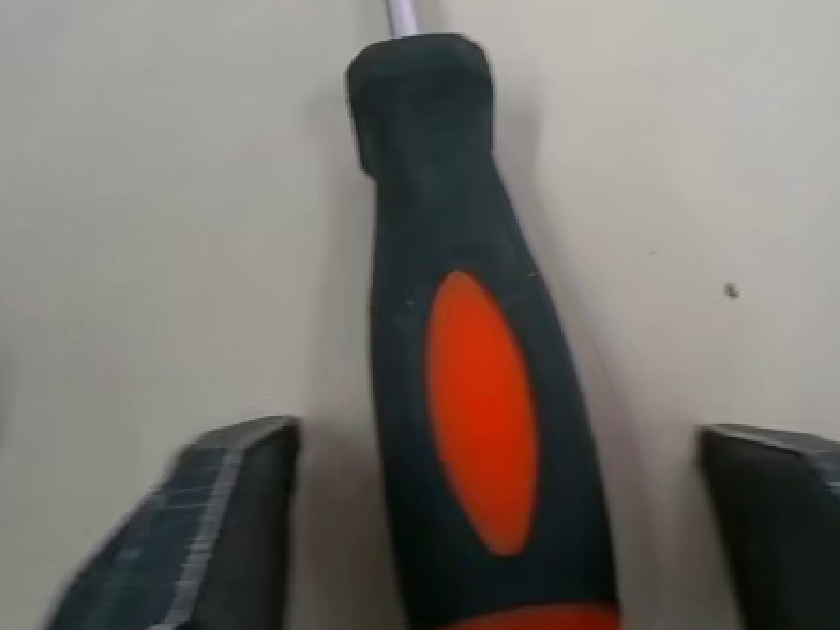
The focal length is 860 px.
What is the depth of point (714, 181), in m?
0.13
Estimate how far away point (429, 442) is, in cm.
9.3
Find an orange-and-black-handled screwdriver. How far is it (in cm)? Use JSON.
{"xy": [485, 436], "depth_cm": 9.2}
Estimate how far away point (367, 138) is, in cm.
11.7
